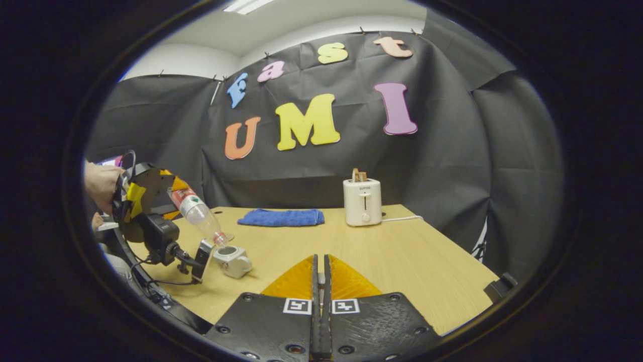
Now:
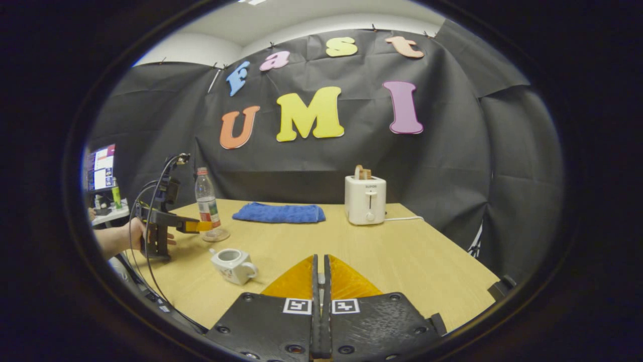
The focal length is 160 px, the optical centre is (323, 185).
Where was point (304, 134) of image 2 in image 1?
[303, 142]
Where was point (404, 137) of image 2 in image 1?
[399, 138]
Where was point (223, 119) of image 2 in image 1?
[226, 131]
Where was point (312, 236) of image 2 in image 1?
[312, 237]
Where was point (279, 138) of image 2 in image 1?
[280, 146]
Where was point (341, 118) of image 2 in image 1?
[336, 124]
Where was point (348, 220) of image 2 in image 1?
[346, 222]
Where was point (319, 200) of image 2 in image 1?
[321, 205]
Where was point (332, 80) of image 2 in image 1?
[326, 87]
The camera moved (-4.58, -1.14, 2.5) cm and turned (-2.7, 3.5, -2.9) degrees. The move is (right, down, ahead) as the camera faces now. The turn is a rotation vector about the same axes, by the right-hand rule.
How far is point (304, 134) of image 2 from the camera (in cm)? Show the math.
Same point in image 1: (303, 142)
Lens distortion: too large to triangulate
Depth ≈ 76.6 cm
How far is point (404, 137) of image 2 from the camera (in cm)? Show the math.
Same point in image 1: (399, 138)
Lens distortion: too large to triangulate
Depth ≈ 60.9 cm
